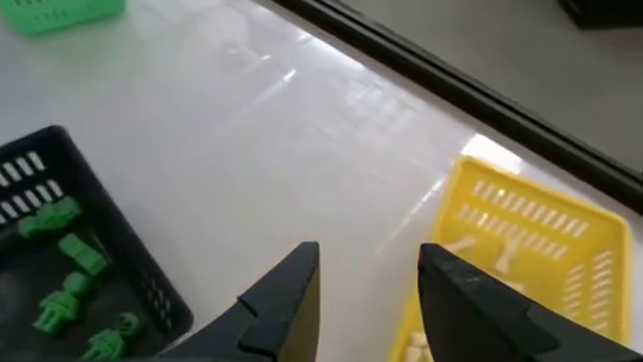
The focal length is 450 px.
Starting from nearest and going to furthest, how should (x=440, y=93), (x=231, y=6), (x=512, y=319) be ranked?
(x=512, y=319) → (x=440, y=93) → (x=231, y=6)

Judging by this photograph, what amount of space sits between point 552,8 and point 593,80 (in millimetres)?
490

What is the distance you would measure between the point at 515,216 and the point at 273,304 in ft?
0.850

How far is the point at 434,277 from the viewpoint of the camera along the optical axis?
9.3 centimetres

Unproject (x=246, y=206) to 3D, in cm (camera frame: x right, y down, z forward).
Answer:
(-5.2, 1.8, 31.6)

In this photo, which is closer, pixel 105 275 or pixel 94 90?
pixel 105 275

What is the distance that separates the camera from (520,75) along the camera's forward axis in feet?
5.859

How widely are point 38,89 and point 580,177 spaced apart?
0.439 meters

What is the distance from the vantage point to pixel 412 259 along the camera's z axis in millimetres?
304

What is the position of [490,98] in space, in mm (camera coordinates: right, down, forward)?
(147, -71, 386)

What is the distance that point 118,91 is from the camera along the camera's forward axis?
1.199 ft

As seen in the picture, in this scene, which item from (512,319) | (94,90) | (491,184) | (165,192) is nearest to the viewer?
(512,319)

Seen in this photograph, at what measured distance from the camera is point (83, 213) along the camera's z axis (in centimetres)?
28.7

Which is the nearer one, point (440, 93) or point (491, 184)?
point (491, 184)

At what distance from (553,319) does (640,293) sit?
1.005 ft

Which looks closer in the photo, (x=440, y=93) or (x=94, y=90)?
(x=94, y=90)

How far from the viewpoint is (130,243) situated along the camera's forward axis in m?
0.235

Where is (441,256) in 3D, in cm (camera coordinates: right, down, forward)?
(2.6, 1.6, 9.4)

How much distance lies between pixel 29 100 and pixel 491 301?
1.257ft

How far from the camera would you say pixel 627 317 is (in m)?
0.231

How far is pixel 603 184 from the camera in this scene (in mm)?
351

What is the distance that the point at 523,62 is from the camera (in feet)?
6.024

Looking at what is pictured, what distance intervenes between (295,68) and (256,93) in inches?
1.85
